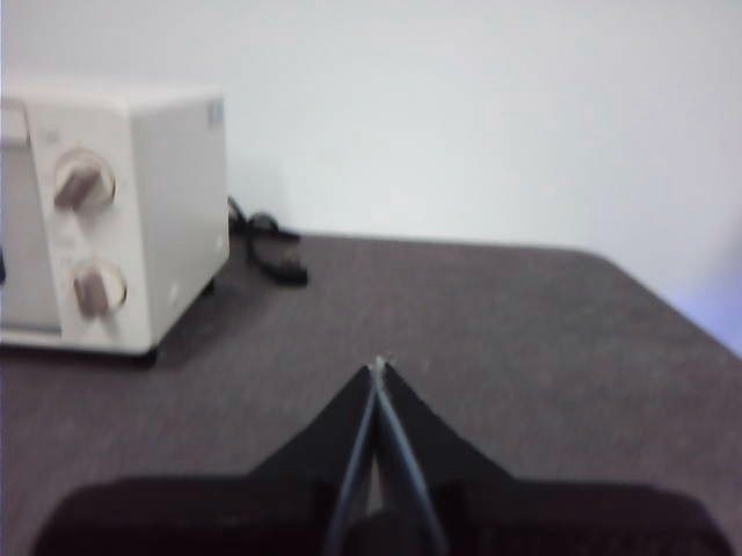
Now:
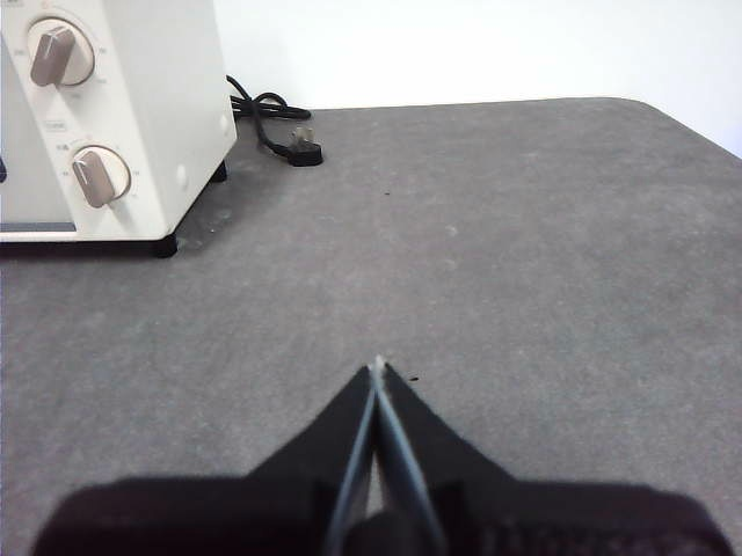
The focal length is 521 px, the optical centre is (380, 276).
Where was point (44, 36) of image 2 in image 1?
[72, 169]
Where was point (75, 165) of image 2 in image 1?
[76, 278]
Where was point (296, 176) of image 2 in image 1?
[280, 296]
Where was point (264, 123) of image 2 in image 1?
[256, 242]
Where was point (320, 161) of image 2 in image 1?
[304, 283]
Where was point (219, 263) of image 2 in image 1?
[196, 380]
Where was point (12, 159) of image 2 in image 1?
[15, 266]
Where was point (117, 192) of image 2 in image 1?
[110, 305]
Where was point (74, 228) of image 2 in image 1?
[61, 337]
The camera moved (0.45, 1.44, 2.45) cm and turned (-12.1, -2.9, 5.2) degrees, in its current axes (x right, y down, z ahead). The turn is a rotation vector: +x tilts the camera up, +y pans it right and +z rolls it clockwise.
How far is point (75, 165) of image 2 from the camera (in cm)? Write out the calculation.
Same point in image 1: (76, 278)
Lens distortion: small
Corrected for the turn = (76, 278) rotated by (12.1, 2.9, -5.2) degrees = (102, 194)
Parallax in y = 194 - 165 = 29 px
Pixels from centre = 194 - 276 = -82 px
Depth = (focal length * move down - pixels from centre * move ahead) / parallax = (521 * 1.44 - (-82) * 2.45) / 29 = (750.24 - (-200.9)) / 29 = 951.14 / 29 = 32.8 cm
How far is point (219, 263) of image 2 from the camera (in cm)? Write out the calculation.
Same point in image 1: (196, 380)
Lens distortion: small
Corrected for the turn = (196, 380) rotated by (12.1, 2.9, -5.2) degrees = (234, 282)
Parallax in y = 282 - 263 = 19 px
Pixels from centre = 282 - 276 = 6 px
Depth = (focal length * move down - pixels from centre * move ahead) / parallax = (521 * 1.44 - 6 * 2.45) / 19 = (750.24 - 14.7) / 19 = 735.54 / 19 = 38.7 cm
